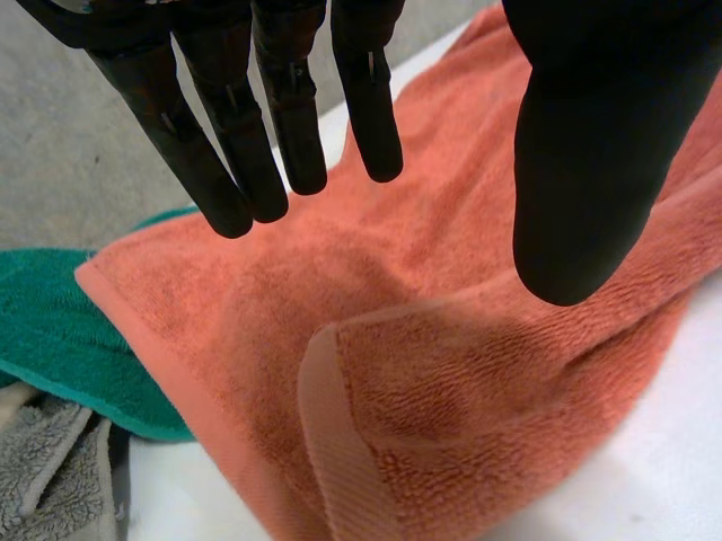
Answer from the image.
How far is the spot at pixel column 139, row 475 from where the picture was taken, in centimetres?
20.1 centimetres
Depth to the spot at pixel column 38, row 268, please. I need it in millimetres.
271 millimetres
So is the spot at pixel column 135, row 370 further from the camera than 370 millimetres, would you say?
no
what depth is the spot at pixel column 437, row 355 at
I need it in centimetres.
15.4 centimetres
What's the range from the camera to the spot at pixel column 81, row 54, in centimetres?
44.9 centimetres
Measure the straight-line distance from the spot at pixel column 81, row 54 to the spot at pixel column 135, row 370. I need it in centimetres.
38.0 centimetres
